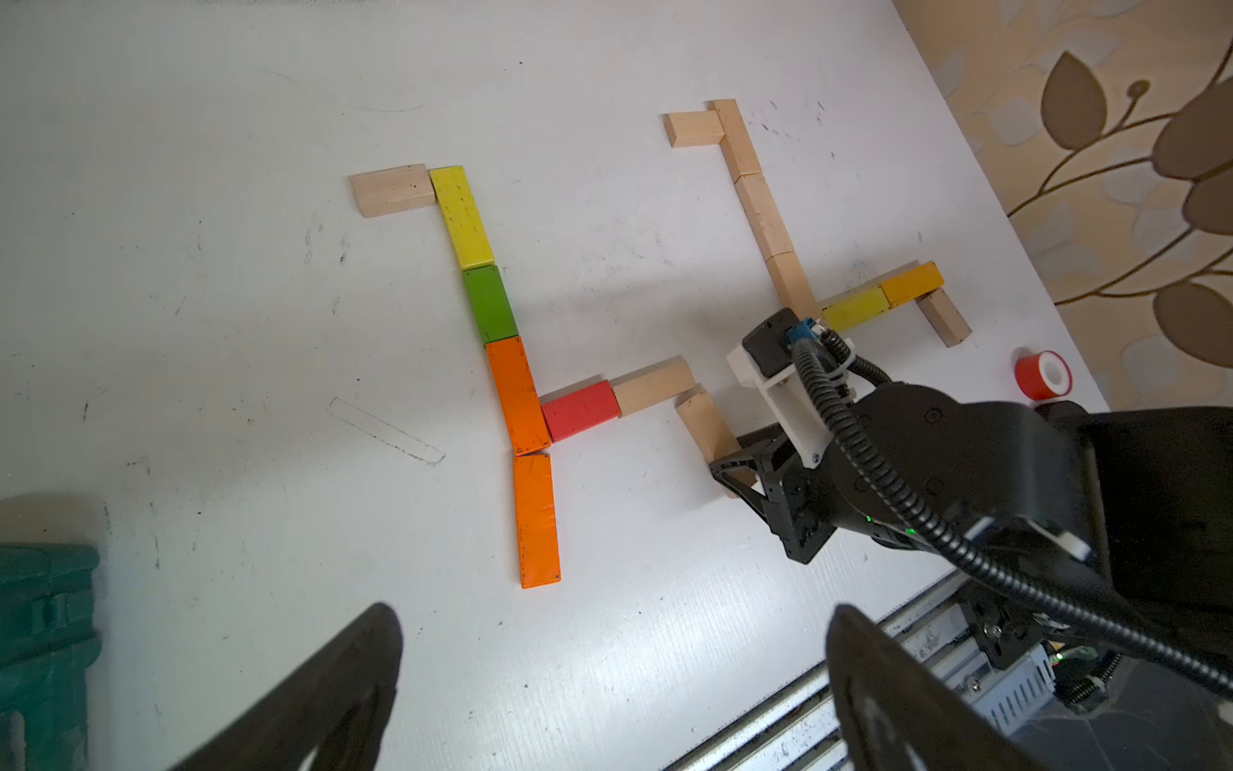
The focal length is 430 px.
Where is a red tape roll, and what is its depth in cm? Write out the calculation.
Location: (1041, 374)
Edges: (1039, 353), (1048, 399)
Apparent span = sqrt((1048 - 1039)^2 + (399 - 353)^2) = 47 px
Actual span ≈ 5.0 cm
Distance from the camera = focal length * actual span / apparent span = 430 * 5.0 / 47 = 45.7 cm
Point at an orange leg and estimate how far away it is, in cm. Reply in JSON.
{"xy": [537, 522], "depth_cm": 31.9}
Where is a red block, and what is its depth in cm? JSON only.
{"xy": [579, 409], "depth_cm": 34.8}
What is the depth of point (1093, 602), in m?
0.15
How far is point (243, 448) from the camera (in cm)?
29.7
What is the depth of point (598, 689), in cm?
31.4
